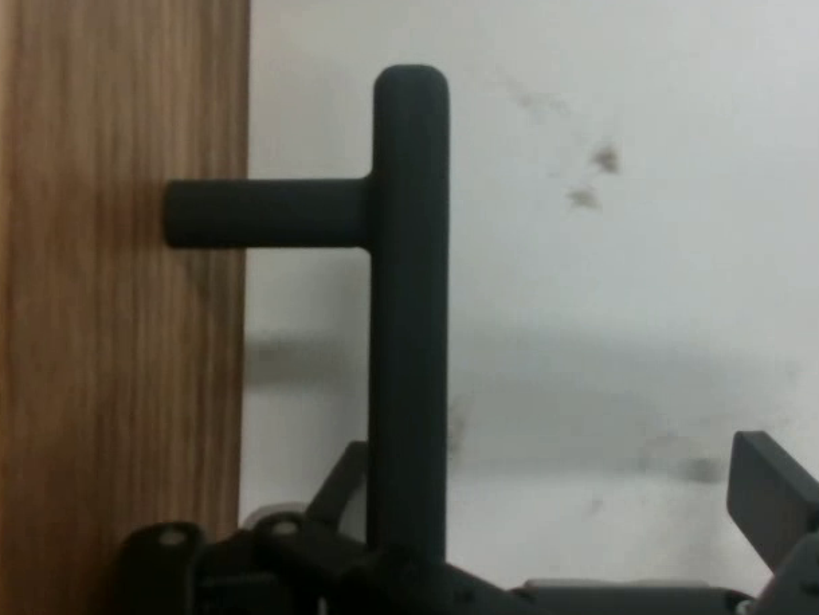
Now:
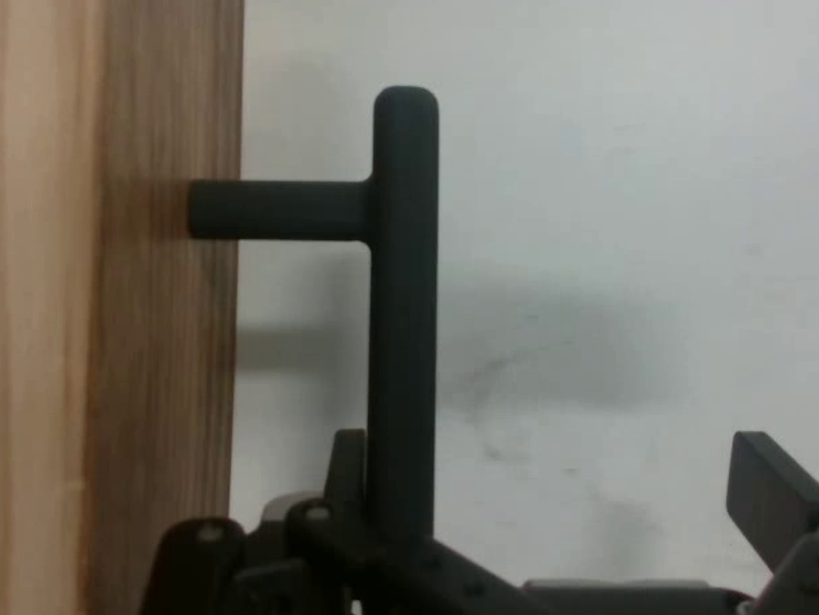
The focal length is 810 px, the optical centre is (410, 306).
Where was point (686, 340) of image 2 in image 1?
out of view
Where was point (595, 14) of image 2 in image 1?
out of view
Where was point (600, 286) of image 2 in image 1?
out of view
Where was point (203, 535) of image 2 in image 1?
on the gripper
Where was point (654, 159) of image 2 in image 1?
out of view
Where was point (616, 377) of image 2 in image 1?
out of view
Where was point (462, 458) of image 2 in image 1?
out of view
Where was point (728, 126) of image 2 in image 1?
out of view
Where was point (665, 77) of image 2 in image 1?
out of view
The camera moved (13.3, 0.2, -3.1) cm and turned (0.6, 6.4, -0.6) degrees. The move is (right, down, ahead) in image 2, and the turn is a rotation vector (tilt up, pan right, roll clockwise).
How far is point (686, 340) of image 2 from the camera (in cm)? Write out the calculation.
Match in image 1: out of view, so can't triangulate
Estimated depth ≈ 25.2 cm
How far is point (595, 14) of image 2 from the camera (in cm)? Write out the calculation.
Match in image 1: out of view, so can't triangulate
Estimated depth ≈ 26.3 cm
